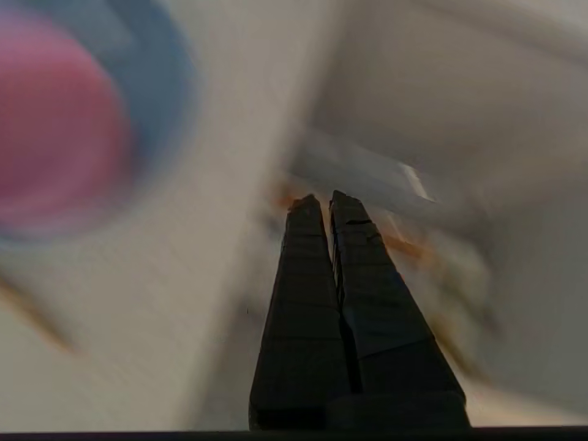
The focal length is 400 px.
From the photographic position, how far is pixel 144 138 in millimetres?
218

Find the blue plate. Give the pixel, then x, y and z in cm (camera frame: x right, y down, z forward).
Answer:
(165,91), at (-7.3, -7.3, 22.4)

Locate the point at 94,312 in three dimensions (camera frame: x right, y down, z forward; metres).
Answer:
(-0.107, 0.049, 0.209)

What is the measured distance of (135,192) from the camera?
215mm

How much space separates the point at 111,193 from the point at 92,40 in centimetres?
9.1

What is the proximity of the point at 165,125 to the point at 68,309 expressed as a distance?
11.2 cm

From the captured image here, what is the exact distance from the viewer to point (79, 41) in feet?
0.745

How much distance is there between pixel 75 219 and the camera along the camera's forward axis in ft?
0.691

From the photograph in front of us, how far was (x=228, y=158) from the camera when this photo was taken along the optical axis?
22.3 cm

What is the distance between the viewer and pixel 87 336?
20.9 cm

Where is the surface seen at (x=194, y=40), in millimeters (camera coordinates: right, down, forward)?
(-59, -106, 232)

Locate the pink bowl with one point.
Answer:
(11, 122)

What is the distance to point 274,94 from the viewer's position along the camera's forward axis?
0.766 feet

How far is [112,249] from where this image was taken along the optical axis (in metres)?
0.211

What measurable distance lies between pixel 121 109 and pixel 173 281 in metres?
0.101

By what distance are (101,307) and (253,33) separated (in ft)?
0.589
